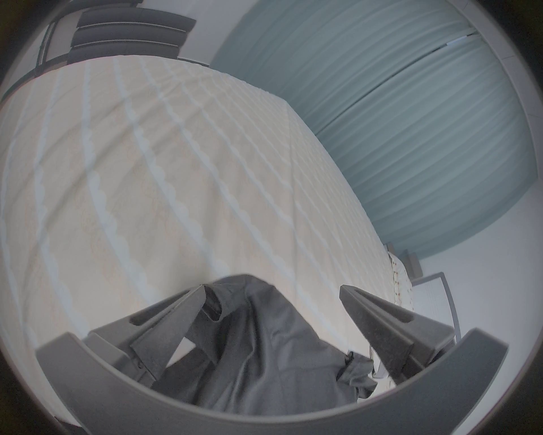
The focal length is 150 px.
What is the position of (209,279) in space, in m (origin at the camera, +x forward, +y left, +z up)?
(0.145, 0.067, -0.067)

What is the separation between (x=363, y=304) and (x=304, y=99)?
1499 mm

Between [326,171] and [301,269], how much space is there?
0.547 meters

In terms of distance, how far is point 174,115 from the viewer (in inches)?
7.83

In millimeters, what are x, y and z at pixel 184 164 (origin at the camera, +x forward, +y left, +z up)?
(180, 121, 73)

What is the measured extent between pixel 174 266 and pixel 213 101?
1.261ft

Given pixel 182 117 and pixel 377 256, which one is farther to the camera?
pixel 377 256

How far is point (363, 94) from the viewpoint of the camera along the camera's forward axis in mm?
826

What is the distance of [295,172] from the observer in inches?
15.64

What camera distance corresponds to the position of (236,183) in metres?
0.233

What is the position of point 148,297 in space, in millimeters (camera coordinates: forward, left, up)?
(99, 112, -73)

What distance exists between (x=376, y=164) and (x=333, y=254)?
1.154m

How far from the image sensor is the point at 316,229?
0.340 meters

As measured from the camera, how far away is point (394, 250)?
52.00 inches

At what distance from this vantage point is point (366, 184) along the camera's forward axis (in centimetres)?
115.9

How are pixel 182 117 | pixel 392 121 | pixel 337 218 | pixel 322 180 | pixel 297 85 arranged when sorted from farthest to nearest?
pixel 297 85
pixel 392 121
pixel 322 180
pixel 337 218
pixel 182 117

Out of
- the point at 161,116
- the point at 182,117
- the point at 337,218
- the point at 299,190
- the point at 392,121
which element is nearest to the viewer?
the point at 161,116

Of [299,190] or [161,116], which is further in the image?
[299,190]

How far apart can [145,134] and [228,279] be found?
22.9 centimetres

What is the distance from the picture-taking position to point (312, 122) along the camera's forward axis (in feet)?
3.718

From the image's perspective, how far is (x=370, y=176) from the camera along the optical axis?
111.2 centimetres

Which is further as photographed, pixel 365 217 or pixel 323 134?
pixel 323 134

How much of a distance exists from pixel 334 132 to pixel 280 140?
0.964 metres
